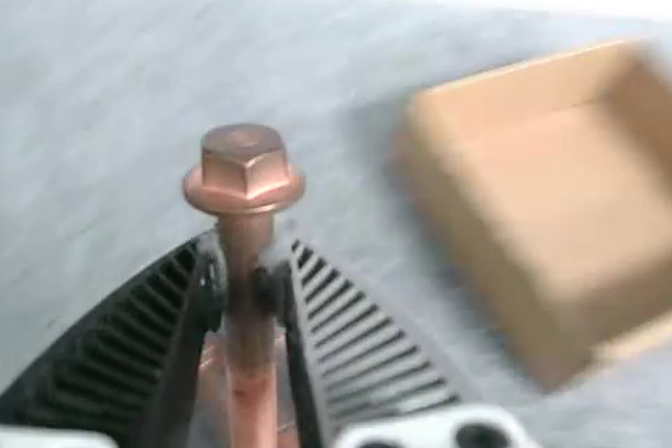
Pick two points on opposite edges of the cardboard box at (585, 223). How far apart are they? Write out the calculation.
Actual span: about 15.8 cm
Opposite edges: (521, 65), (638, 351)
Apparent span = sqrt((638 - 521)^2 + (351 - 65)^2) = 309 px
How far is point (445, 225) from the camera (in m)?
0.325
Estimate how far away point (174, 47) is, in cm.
41.9
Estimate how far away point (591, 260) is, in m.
0.342
